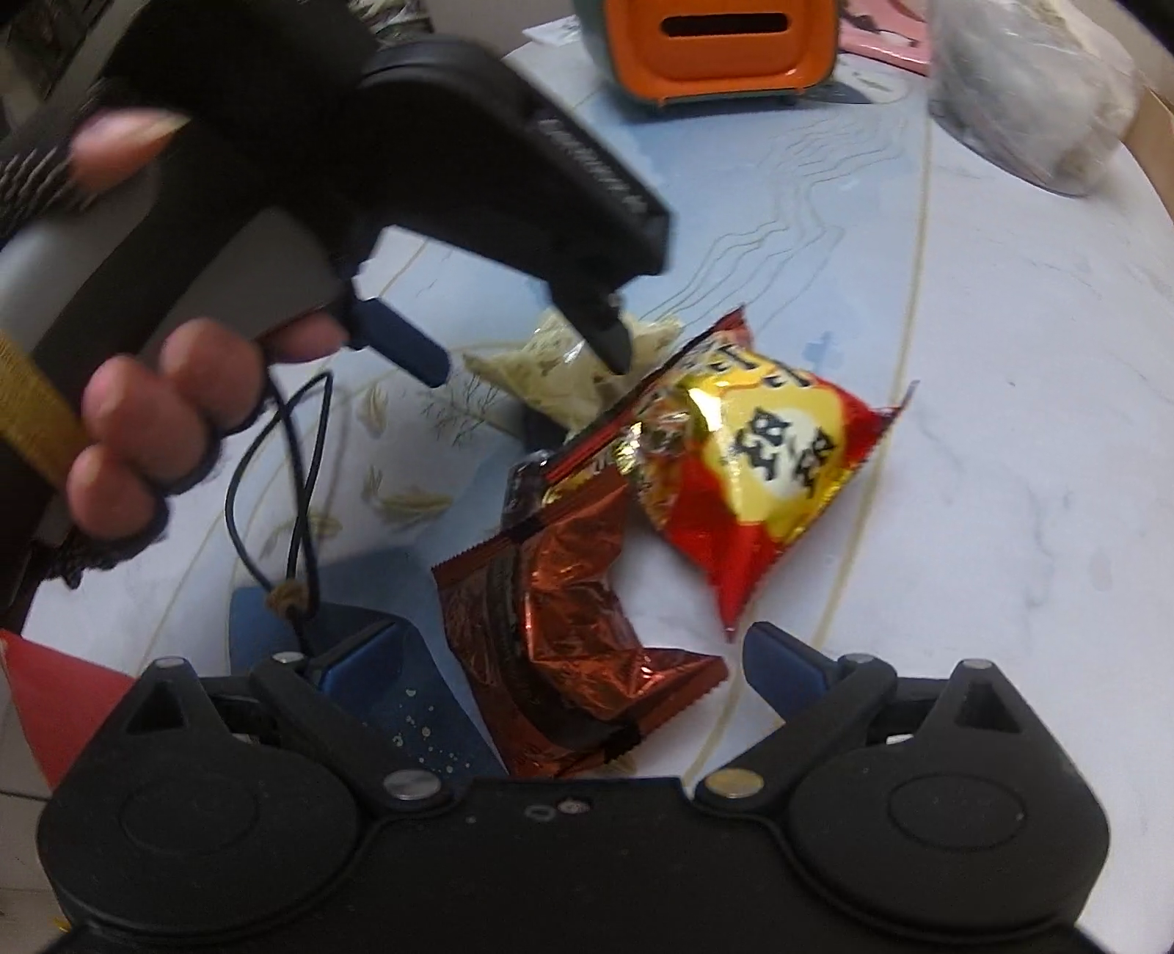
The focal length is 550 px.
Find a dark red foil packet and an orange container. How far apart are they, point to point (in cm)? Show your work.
Dark red foil packet: at (569, 690), depth ≈ 14.4 cm
Orange container: at (666, 51), depth ≈ 29.3 cm
Gap in the image plane ≈ 38.5 cm
Depth gap = 29.3 - 14.4 = 14.9 cm
Distance = √(gap in the image plane² + depth gap²) = √(38.5² + 14.9²) = 41.3 cm
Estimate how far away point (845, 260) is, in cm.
26.2
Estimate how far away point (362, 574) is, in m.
0.234
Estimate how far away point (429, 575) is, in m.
0.227
